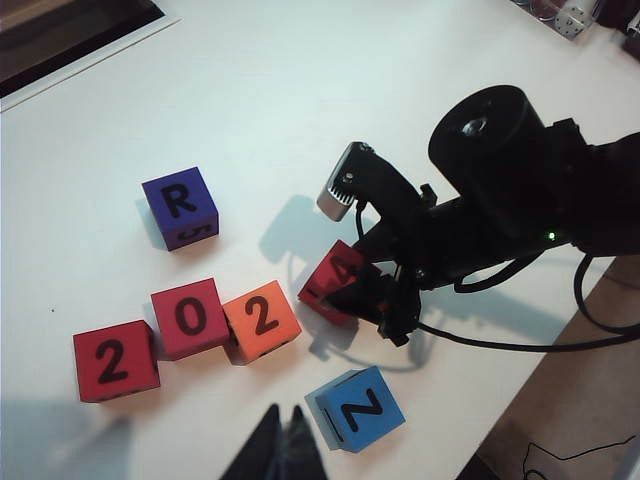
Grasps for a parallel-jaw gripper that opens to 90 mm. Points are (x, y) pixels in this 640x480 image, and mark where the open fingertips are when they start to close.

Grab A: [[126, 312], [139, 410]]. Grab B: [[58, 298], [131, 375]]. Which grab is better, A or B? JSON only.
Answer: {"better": "A", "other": "finger_hits_object"}

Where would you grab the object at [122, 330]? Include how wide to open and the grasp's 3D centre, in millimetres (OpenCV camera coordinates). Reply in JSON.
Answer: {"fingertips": [[81, 328], [159, 401]], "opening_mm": 89, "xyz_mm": [-169, 100, 371]}

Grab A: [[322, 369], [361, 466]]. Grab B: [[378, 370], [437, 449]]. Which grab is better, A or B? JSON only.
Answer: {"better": "A", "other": "finger_hits_object"}

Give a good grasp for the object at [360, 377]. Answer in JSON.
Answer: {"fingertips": [[327, 368], [384, 449]]}

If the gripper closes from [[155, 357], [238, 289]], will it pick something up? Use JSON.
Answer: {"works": false, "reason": "blocked"}

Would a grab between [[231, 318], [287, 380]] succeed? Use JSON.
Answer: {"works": false, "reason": "finger_hits_object"}

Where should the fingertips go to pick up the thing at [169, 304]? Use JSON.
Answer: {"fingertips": [[215, 277], [242, 375]]}

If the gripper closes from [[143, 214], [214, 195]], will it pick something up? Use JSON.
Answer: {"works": true}

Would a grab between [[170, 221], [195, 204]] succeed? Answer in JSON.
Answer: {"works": false, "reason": "too_narrow"}

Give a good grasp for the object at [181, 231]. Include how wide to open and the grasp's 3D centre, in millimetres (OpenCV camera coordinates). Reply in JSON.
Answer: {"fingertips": [[143, 226], [220, 199]], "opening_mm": 73, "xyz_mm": [-137, -27, 427]}

